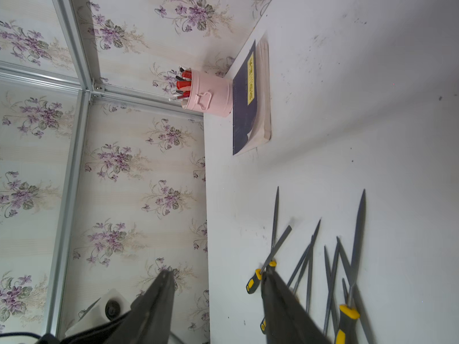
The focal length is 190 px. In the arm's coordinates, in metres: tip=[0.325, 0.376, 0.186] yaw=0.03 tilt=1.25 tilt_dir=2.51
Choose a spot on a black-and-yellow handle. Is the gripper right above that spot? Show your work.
Black-and-yellow handle: pixel (348, 314)
Going straight down, the gripper lands at: (412, 250)
Offset right in the image ≈ -0.054 m
Offset up in the image ≈ -0.069 m
Image right, in the arm's axes = (cos(yaw), sin(yaw)) = (cos(0.03), sin(0.03)) = (1.000, 0.030)
Image up, in the arm's axes = (-sin(yaw), cos(yaw)) = (-0.030, 1.000)
Move = offset right · image right + offset up · image up = -0.054 · (1.000, 0.030) + (-0.069) · (-0.030, 1.000) = (-0.052, -0.071) m
Goal = tip + move = (0.325, 0.376) + (-0.052, -0.071) = (0.273, 0.305) m
Distance to move = √((-0.052)² + (-0.071)²) = 0.088 m
Lined up (within 0.02 m)? 0.088 ≥ 0.02, so no
